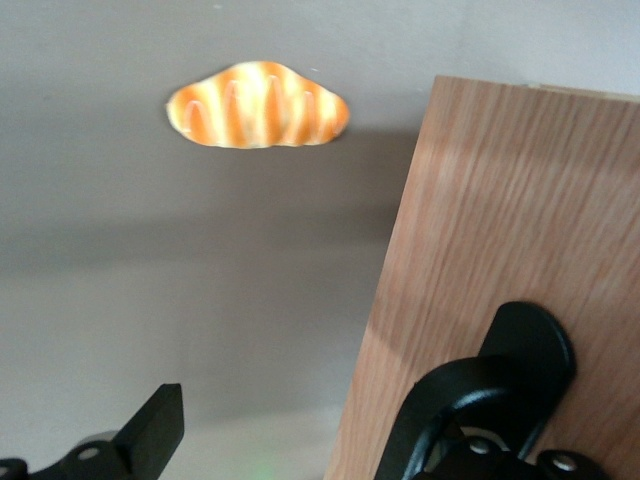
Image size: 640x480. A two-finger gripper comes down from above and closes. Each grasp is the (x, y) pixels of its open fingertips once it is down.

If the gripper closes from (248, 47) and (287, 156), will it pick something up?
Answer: Yes

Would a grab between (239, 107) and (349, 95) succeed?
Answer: No

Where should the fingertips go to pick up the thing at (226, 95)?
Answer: [[258, 46], [264, 157]]

